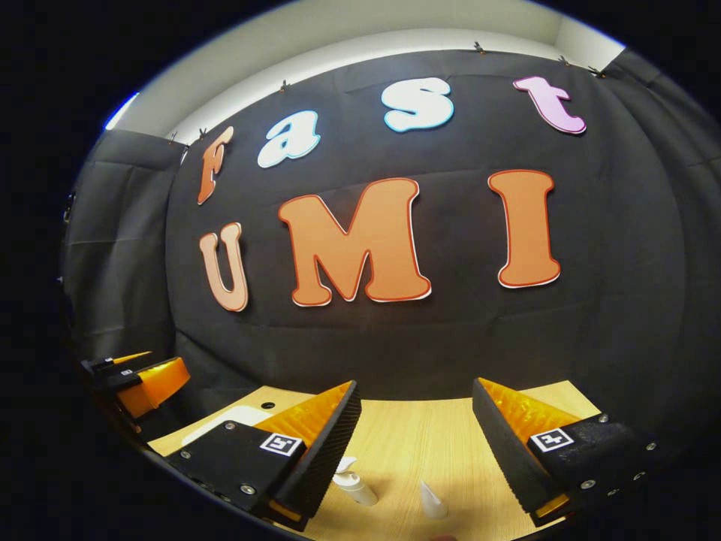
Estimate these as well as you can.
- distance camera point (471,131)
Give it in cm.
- ~45.1 centimeters.
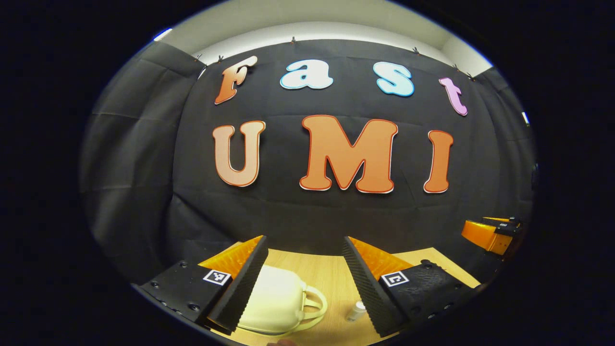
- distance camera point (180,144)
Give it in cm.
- ~66.5 centimeters.
